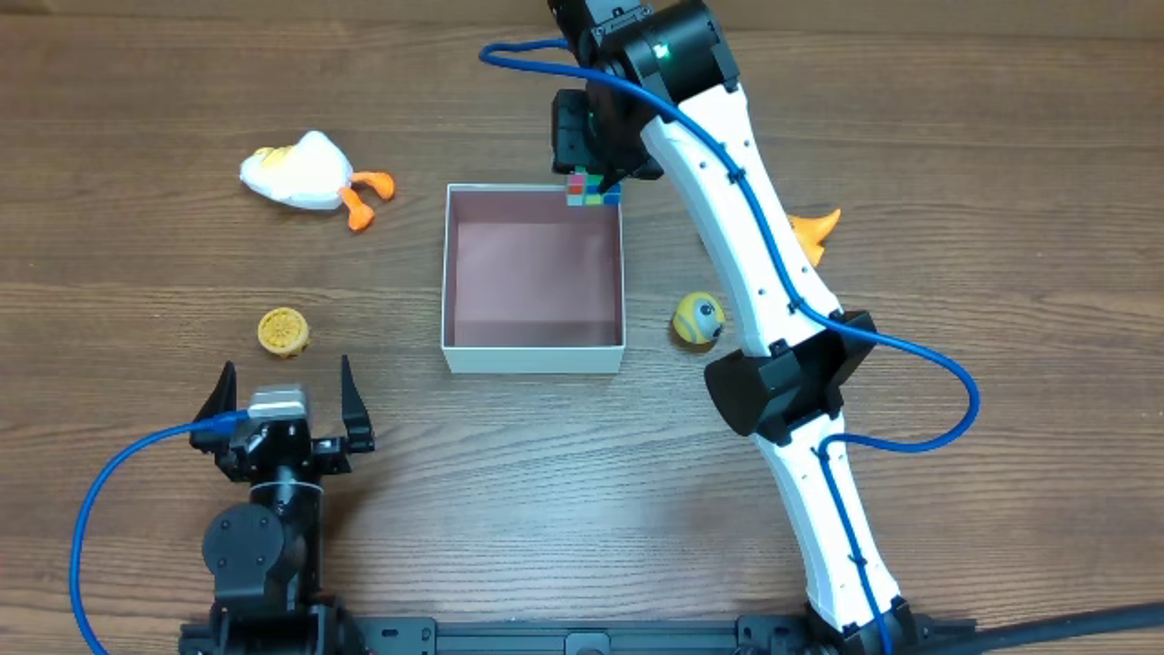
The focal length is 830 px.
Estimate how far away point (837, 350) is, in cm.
60.9
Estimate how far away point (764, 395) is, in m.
0.556
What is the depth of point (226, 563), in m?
0.581
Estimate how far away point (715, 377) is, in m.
0.634
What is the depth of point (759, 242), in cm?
55.1
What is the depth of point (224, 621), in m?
0.640
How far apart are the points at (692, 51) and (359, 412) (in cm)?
39.9
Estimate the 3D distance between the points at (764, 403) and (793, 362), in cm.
3.4
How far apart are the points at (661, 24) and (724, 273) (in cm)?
17.3
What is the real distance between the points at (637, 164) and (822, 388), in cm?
25.0
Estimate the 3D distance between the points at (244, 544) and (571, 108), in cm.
43.3
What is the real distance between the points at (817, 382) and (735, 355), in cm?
6.3
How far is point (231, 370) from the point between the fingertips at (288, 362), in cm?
4.8
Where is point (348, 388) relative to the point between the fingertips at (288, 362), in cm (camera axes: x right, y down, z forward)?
6.2, 2.1, -2.7
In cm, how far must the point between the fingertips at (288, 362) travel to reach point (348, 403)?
8.3
